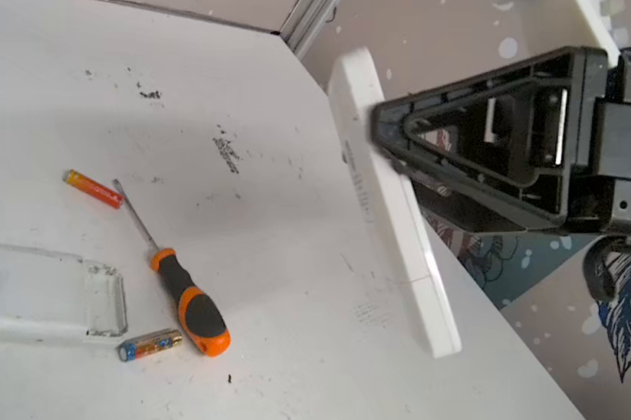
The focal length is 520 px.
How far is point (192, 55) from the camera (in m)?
0.607
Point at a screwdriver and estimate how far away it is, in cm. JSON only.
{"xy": [202, 324], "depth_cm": 34.2}
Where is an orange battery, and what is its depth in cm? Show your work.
Location: (75, 177)
Edge pixels: (65, 174), (122, 203)
Size in pixels = √((122 - 65)² + (203 - 174)²) = 64 px
Actual size ≈ 4.5 cm
Distance from the camera = focal length × actual size / size in pixels = 520 × 4.5 / 64 = 36.6 cm
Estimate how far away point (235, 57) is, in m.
0.674
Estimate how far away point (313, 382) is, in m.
0.395
